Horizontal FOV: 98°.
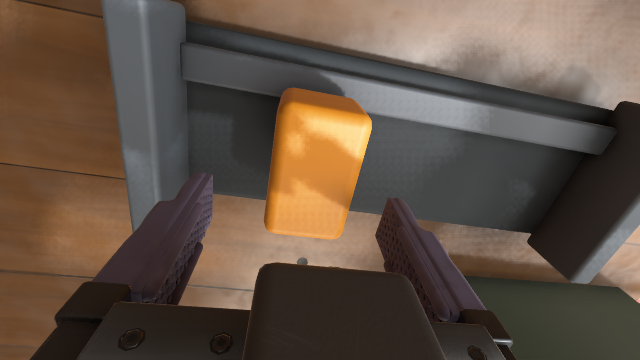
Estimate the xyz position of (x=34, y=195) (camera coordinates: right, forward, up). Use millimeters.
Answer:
(-281, 274, -15)

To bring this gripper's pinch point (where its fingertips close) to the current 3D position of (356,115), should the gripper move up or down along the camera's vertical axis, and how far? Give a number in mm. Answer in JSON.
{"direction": "up", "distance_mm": 51}

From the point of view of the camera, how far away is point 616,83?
26.2 cm

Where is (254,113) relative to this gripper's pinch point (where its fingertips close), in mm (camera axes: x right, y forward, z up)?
(-42, 68, 69)

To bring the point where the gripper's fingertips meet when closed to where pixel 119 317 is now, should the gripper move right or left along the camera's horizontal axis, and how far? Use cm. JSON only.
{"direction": "left", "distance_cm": 3.3}

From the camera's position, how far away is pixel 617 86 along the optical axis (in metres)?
0.26

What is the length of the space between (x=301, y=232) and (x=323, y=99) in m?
0.09

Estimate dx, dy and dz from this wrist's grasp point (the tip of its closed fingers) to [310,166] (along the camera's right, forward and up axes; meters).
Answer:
(0.005, 0.005, 0.023)

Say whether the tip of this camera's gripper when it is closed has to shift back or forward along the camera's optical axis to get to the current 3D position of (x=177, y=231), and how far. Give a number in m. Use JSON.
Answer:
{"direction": "back", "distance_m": 0.055}

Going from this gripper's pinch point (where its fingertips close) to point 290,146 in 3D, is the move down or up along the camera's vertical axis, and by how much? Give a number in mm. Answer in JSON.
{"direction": "up", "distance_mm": 34}

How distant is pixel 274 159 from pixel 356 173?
50 mm

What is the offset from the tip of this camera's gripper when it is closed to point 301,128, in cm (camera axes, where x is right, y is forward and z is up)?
(0.1, -0.6, 4.3)

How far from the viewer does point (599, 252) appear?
244 mm

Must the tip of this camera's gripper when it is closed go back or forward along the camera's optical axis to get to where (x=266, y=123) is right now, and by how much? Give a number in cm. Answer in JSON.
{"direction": "forward", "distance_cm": 7.2}

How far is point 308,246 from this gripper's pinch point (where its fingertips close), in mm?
182

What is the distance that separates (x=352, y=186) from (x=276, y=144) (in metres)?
0.05

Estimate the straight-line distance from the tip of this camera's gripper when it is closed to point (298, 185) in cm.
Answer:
1.6

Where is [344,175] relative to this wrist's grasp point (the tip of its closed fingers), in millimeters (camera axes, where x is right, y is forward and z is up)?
(25, 10, 18)

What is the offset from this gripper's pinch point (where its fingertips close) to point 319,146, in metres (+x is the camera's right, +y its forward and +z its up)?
(0.011, 0.000, 0.034)

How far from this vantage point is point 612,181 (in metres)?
0.24
